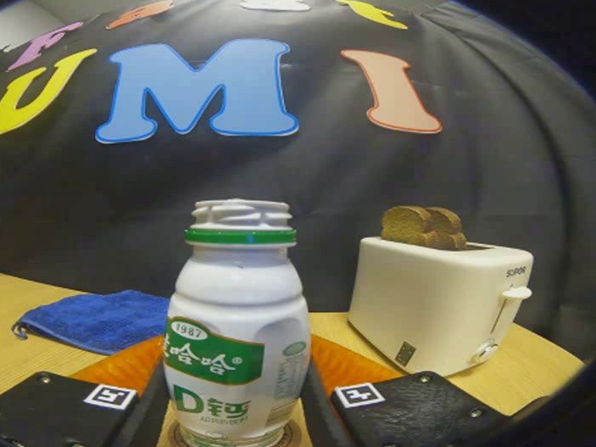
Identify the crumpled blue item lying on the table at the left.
It is a blue cloth.
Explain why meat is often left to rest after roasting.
Resting lets the juices settle back through the meat so that it stays moist when cut.
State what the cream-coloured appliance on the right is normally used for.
Toasting bread
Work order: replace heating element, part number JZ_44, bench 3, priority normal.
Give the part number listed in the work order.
The part number is JZ_44.
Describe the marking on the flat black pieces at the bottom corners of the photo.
Black and white square tags
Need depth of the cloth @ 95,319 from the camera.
About 20.5 centimeters.
